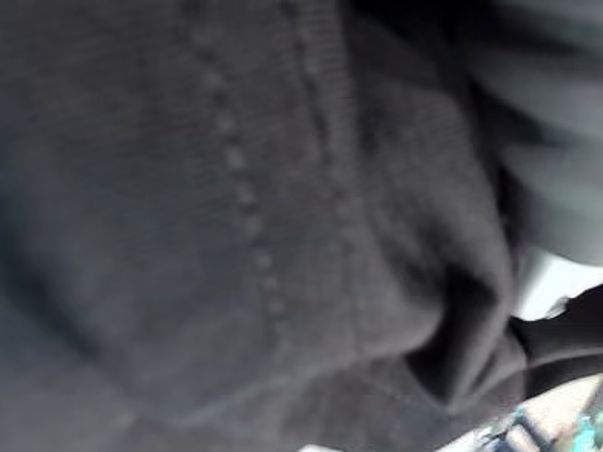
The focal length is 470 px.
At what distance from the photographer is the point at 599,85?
56 millimetres

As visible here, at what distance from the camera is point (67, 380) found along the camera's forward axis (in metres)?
0.072

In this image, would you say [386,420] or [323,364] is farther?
[386,420]

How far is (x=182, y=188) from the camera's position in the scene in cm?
6.0

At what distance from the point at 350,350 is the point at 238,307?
0.060 feet

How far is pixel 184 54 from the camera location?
2.18 inches

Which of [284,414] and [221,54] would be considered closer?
[221,54]

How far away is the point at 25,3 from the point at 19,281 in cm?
3.3

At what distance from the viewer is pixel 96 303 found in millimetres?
63

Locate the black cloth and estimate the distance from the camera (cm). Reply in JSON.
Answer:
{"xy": [159, 142], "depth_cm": 5.8}

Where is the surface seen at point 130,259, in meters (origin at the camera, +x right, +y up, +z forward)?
(-0.020, -0.004, 0.062)

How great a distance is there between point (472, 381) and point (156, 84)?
3.13 inches

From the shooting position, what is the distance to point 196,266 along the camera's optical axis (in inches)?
2.53

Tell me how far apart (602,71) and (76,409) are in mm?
87

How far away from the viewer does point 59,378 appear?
7.2 centimetres

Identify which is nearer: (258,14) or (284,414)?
(258,14)

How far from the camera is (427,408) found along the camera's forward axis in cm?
10.0

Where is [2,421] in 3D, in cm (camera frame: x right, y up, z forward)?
(-3.9, -2.6, 7.4)
